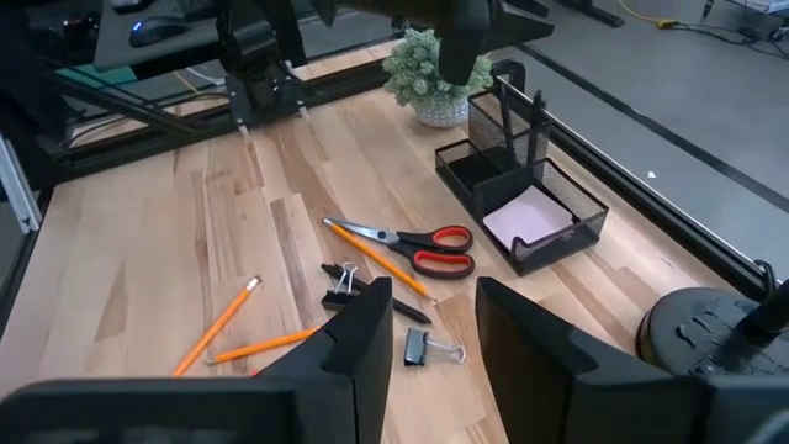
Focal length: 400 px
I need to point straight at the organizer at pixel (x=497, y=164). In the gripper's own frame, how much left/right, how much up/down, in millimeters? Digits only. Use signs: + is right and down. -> 107, 51
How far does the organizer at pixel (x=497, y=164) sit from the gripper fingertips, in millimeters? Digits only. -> 414
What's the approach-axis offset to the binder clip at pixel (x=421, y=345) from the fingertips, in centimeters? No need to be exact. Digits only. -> 21
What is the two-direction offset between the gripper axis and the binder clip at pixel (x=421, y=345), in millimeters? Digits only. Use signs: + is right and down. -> 7, 181
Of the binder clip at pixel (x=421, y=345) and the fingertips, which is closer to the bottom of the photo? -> the binder clip at pixel (x=421, y=345)
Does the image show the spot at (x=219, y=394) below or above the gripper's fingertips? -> below
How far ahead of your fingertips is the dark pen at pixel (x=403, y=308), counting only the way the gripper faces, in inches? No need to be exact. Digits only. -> 10
